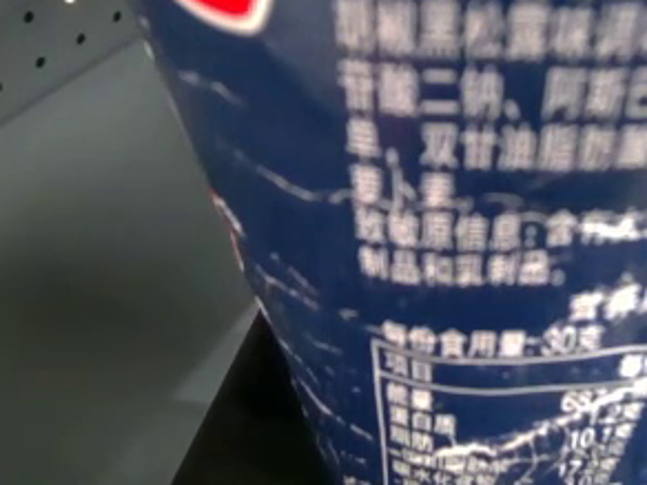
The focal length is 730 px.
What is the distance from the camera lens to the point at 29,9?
0.348 meters

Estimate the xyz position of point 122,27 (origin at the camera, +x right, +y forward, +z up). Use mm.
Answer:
(-105, 399, 114)

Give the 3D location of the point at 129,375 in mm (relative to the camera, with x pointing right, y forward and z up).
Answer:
(-70, 275, -49)

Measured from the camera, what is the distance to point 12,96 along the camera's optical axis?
14.09 inches

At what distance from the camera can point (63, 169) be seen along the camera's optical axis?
0.342 metres

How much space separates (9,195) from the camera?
32.9 cm

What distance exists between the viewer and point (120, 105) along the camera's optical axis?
1.232 ft

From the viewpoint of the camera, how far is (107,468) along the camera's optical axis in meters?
0.251

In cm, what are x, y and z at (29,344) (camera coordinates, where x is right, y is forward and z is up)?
(-10.7, 28.0, -3.8)

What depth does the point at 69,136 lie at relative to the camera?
35.7 centimetres

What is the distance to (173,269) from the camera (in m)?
0.308

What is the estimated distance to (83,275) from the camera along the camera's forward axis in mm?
303

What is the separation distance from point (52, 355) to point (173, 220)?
0.079 metres
